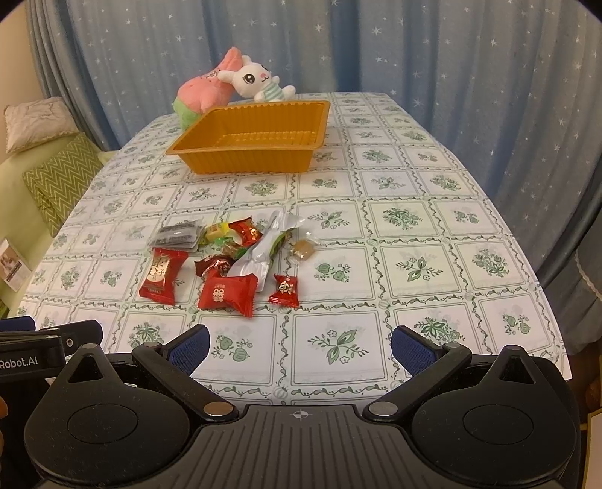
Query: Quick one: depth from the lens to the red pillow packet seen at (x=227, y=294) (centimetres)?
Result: Approximately 27.0 centimetres
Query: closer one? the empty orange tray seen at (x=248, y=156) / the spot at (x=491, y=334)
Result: The spot at (x=491, y=334)
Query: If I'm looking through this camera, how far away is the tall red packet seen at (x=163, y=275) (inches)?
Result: Approximately 11.4 inches
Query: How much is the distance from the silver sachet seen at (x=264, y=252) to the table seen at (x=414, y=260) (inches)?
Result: Approximately 6.8 inches
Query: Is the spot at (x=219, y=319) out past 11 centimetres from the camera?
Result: Yes
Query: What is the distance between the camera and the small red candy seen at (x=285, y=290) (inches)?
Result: Approximately 11.0 inches
